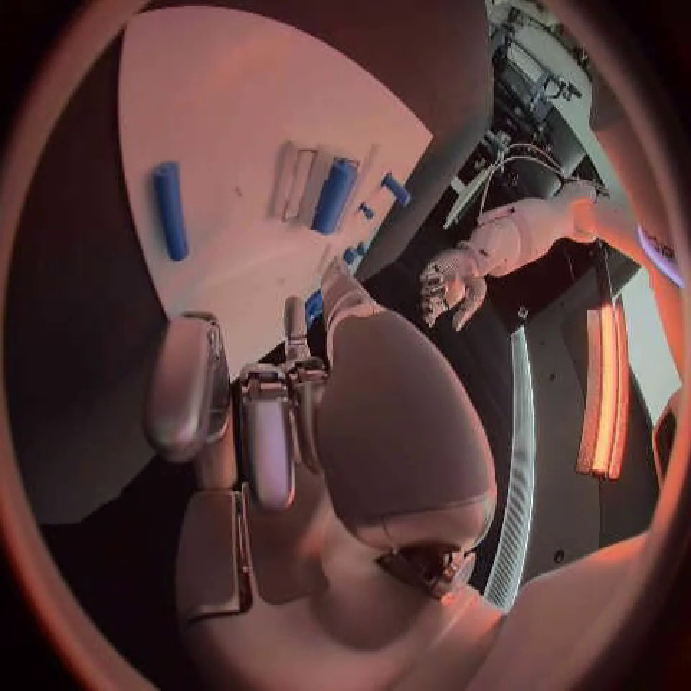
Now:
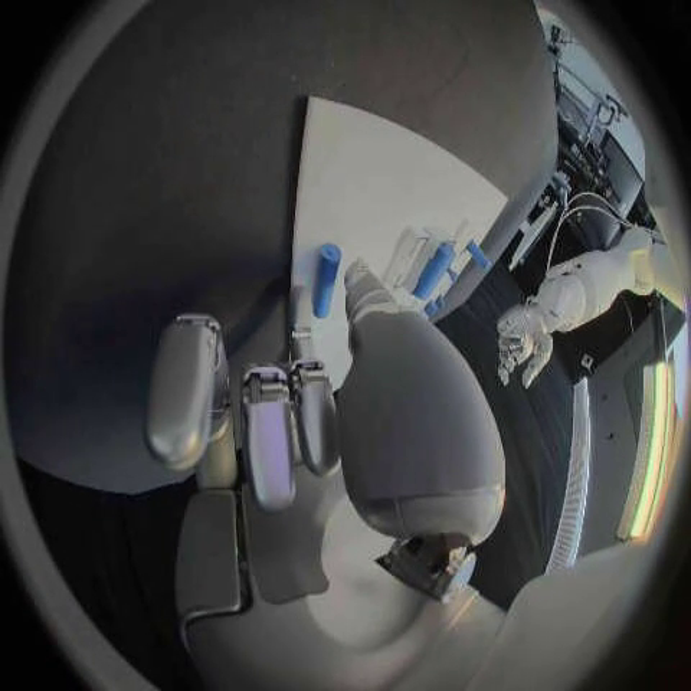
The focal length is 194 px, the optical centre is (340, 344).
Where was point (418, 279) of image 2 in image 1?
[315, 209]
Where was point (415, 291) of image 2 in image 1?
[315, 224]
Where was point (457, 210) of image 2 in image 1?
[362, 130]
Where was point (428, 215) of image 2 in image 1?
[318, 128]
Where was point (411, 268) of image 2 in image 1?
[302, 194]
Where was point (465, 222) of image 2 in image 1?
[377, 148]
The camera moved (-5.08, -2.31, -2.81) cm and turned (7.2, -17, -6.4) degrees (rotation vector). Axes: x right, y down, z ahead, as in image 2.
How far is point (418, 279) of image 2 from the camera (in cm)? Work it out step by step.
Same point in image 1: (315, 209)
Lens distortion: too large to triangulate
Depth by eye ≈ 21.1 cm
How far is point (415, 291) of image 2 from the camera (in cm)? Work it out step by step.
Same point in image 1: (315, 224)
Lens distortion: too large to triangulate
Depth by eye ≈ 22.1 cm
